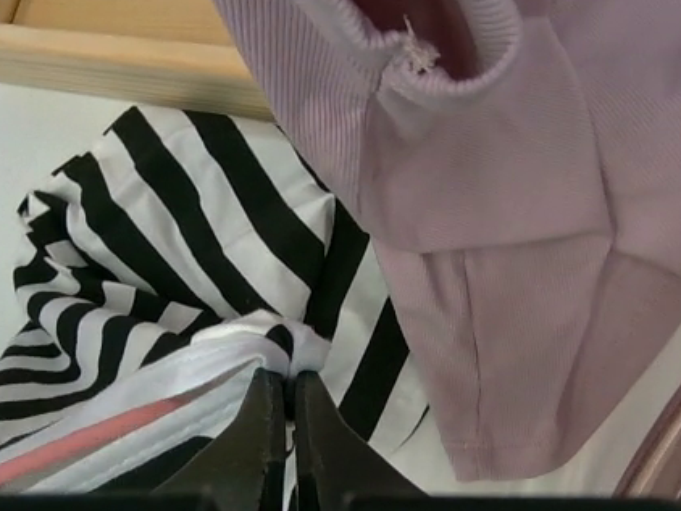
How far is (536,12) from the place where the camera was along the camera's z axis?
260 mm

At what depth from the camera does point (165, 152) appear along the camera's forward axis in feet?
1.11

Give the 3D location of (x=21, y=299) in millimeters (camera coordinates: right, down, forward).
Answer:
(-172, 23, 329)

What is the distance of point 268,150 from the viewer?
322mm

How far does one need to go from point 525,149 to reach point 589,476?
14.4 centimetres

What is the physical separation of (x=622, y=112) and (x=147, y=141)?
23.2 cm

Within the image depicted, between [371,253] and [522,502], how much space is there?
11.23 inches

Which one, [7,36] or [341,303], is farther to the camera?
[7,36]

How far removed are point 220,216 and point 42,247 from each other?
0.354 ft

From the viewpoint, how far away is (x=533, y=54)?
0.845ft

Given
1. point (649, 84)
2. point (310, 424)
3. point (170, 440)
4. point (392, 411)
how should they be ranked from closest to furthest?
point (310, 424)
point (170, 440)
point (649, 84)
point (392, 411)

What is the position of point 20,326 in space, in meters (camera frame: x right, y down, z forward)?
(-0.194, 0.043, 0.368)

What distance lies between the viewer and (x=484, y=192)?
0.840 feet

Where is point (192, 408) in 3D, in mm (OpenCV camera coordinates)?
(-35, 37, 147)

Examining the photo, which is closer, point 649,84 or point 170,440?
point 170,440

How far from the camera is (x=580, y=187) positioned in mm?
259

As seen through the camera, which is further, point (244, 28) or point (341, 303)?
point (341, 303)

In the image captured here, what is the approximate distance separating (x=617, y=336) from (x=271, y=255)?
0.518 ft

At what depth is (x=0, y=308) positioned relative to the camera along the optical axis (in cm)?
37.5

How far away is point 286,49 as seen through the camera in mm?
162

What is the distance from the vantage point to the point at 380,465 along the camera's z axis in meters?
0.09

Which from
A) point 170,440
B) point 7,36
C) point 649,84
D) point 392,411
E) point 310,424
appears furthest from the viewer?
point 7,36

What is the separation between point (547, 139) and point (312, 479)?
0.682 feet
